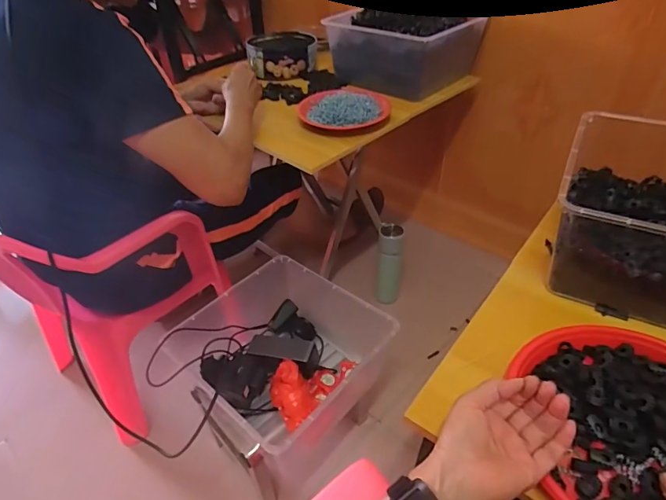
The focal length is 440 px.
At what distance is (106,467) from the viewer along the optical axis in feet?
3.699

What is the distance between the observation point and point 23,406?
3.416 feet

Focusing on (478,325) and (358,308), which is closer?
(478,325)

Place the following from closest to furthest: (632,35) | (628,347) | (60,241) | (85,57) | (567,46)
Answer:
(628,347) < (85,57) < (60,241) < (632,35) < (567,46)

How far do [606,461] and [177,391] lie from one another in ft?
3.031

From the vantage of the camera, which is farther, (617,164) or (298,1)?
(298,1)

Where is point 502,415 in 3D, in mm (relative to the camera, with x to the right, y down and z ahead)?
(156, 153, 414)

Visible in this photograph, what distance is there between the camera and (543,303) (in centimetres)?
56.9

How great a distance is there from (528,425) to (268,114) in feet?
2.604

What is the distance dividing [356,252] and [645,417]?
1.129m

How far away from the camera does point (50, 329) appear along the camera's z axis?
3.525 ft

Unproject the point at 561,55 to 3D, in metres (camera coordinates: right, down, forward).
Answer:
(0.537, -0.458, 1.059)

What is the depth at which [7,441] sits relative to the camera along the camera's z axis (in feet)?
3.322

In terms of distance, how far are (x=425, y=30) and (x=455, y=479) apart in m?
0.974

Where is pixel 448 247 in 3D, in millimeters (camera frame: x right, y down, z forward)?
(332, -8, 1292)

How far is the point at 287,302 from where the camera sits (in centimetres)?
92.7

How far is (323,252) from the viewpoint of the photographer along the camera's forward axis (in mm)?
1338

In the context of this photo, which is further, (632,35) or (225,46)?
(225,46)

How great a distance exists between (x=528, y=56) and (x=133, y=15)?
1.085 m

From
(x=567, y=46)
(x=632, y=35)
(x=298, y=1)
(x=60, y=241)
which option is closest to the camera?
(x=60, y=241)

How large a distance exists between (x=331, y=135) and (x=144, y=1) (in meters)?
0.825

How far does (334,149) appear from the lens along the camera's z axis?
33.87 inches

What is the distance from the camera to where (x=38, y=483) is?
1.056m
